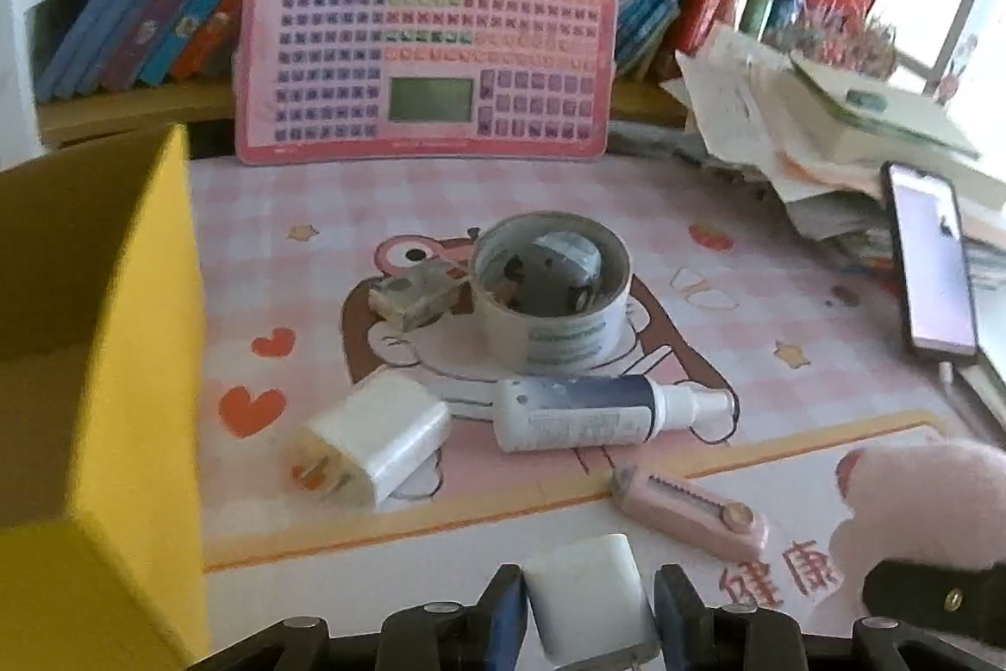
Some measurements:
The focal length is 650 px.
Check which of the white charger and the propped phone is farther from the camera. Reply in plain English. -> That would be the propped phone.
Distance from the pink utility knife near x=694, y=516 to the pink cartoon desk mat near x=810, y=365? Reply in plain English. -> ~177 millimetres
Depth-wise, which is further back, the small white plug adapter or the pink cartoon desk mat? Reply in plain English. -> The pink cartoon desk mat, it's more distant.
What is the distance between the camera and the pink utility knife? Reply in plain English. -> Approximately 278 millimetres.
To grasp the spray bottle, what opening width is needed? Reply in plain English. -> I'd say 32 millimetres.
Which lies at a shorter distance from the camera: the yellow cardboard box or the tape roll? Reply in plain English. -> The yellow cardboard box, it seems.
